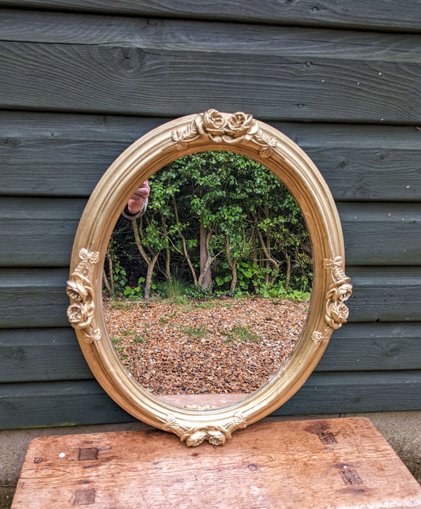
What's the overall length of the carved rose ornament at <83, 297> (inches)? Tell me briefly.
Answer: That's around 6 inches.
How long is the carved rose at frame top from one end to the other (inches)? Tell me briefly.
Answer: It measures roughly 7 inches.
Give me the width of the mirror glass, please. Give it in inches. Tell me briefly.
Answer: My estimate is 14 inches.
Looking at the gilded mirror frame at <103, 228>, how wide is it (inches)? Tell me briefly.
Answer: I'd say 19 inches.
